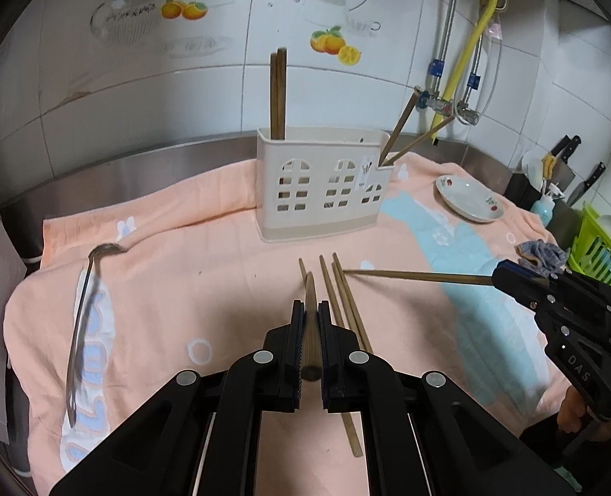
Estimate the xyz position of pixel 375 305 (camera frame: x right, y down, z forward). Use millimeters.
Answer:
(81, 67, 278)

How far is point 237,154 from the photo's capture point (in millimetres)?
344

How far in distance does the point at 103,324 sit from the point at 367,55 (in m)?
0.558

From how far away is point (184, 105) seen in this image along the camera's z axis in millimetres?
282

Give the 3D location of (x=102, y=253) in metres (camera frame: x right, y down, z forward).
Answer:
(-0.260, 0.008, 0.240)

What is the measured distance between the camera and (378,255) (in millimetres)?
345

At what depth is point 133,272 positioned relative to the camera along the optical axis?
26.2cm

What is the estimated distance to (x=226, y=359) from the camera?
0.210m

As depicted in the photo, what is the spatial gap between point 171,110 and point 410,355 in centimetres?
43.6

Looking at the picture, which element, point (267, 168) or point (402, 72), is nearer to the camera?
point (267, 168)

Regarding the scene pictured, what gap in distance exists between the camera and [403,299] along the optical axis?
0.288m

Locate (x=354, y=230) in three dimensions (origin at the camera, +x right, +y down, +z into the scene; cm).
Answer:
(7.6, -2.7, 38.0)

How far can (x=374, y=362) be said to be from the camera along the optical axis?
2.96 inches

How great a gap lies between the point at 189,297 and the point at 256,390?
21.8 centimetres

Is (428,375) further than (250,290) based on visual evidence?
No

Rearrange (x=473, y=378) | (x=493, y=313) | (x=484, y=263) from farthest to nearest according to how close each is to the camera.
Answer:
(x=484, y=263) → (x=493, y=313) → (x=473, y=378)

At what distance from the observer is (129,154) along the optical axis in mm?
272

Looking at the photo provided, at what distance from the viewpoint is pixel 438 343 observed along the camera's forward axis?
0.796 feet

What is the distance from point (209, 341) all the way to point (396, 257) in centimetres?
27.1

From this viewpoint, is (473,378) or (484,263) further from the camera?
(484,263)

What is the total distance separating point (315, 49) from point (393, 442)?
1.441ft

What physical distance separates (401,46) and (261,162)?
0.376 m

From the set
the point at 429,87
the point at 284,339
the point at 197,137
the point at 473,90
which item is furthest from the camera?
the point at 473,90
